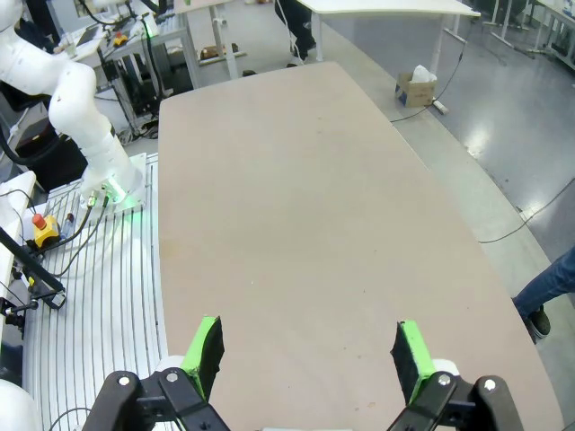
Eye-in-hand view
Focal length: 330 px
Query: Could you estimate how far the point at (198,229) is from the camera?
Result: 62.7 cm
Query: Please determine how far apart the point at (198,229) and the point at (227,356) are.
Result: 26.6 cm
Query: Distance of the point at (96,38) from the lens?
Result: 203.4 cm
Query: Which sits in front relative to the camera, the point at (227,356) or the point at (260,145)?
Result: the point at (227,356)
